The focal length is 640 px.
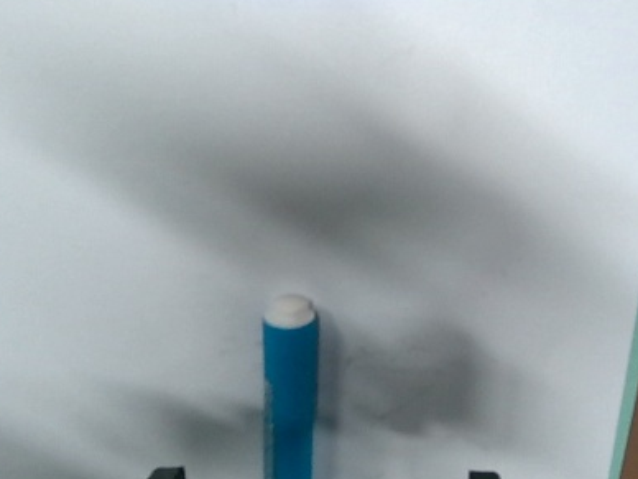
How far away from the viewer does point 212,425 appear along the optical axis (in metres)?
0.21

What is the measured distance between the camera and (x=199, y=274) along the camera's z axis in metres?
0.20

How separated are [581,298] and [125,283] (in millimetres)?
141

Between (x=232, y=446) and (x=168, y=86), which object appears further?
(x=232, y=446)

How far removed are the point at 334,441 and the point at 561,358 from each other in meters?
0.08

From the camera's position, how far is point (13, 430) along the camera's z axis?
0.22m

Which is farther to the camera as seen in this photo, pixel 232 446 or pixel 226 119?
pixel 232 446

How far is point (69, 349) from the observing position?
0.21 m

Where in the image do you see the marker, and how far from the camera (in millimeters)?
(290, 446), 199 millimeters

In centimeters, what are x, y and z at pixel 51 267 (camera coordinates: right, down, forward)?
(-8.2, 0.9, 20.3)

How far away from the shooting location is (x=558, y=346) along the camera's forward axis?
19.4 centimetres

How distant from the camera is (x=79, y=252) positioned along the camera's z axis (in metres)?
0.20

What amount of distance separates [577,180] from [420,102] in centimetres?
5.2

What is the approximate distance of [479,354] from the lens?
19.7cm

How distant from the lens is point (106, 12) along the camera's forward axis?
183mm

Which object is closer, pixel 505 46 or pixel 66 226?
pixel 505 46

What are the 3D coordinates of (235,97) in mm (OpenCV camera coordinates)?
(-23, -40, 185)

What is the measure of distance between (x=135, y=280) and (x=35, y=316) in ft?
0.12
